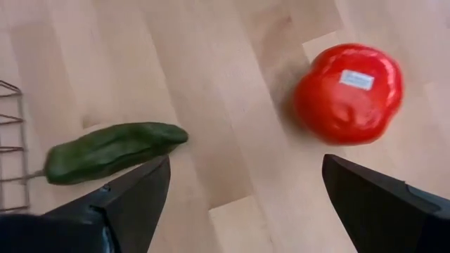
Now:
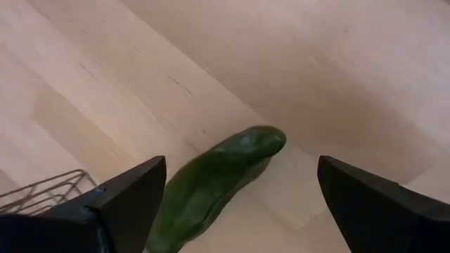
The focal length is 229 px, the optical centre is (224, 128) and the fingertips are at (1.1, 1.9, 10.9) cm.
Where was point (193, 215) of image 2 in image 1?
[103, 157]
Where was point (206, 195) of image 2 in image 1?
[120, 148]
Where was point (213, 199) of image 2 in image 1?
[123, 153]
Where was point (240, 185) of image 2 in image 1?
[150, 154]
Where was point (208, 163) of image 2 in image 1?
[137, 130]
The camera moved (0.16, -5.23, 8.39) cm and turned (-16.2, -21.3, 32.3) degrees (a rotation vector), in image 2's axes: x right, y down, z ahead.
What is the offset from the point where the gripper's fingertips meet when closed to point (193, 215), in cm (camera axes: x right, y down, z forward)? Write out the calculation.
Same point in image 1: (103, 157)
Lens distortion: small
Corrected for the turn = (103, 157) rotated by (16.2, 21.3, -32.3) degrees = (208, 126)
Shift in y = 126 - 215 = -89 px
Pixels from centre = 126 - 128 = -2 px
Depth = (focal length * move down - pixels from centre * move ahead) / shift = (229 * (-5.23) - (-2) * 8.39) / (-89) = (-1197.67 - (-16.78)) / (-89) = -1180.89 / (-89) = 13.3 cm
Right of the camera = (x - centre x) * depth / focal length = (193 - 224) * 13.3 / 229 = -1.8 cm
Down from the camera = (y - centre y) * depth / focal length = (215 - 128) * 13.3 / 229 = 5.1 cm
Offset = (right, down, depth) - fingertips = (-1.8, 5.1, 13.3) - (1.1, 1.9, 10.9) = (-2.9, 3.2, 2.4) cm
Would the fingertips close on that exact spot? no
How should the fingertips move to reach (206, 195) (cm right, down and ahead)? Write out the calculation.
Same point in image 1: (120, 148)
Lens distortion: small
Corrected for the turn = (120, 148) rotated by (16.2, 21.3, -32.3) degrees = (215, 112)
Shift in y = 112 - 195 = -83 px
Pixels from centre = 112 - 128 = -16 px
Depth = (focal length * move down - pixels from centre * move ahead) / shift = (229 * (-5.23) - (-16) * 8.39) / (-83) = (-1197.67 - (-134.24)) / (-83) = -1063.43 / (-83) = 12.8 cm
Right of the camera = (x - centre x) * depth / focal length = (206 - 224) * 12.8 / 229 = -1.0 cm
Down from the camera = (y - centre y) * depth / focal length = (195 - 128) * 12.8 / 229 = 3.7 cm
Offset = (right, down, depth) - fingertips = (-1.0, 3.7, 12.8) - (1.1, 1.9, 10.9) = (-2.1, 1.8, 1.9) cm
Would the fingertips close on that exact spot? no
